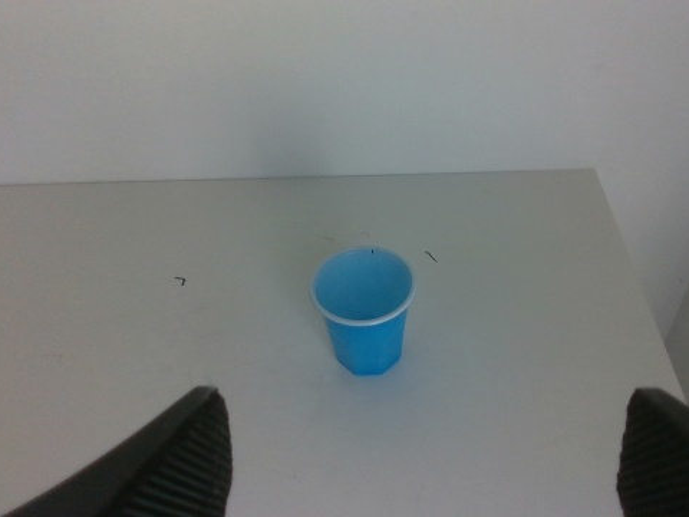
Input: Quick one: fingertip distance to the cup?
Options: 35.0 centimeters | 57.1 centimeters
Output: 35.0 centimeters
